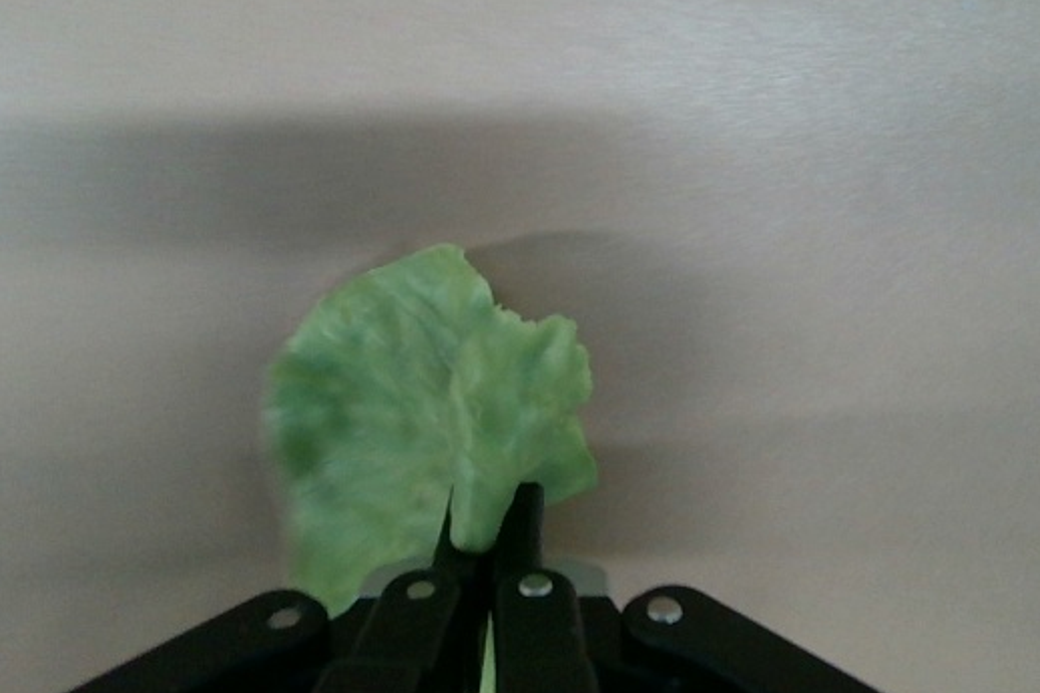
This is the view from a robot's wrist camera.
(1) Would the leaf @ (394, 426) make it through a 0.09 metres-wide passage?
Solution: yes
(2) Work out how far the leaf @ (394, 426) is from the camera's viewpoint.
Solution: around 17.1 centimetres
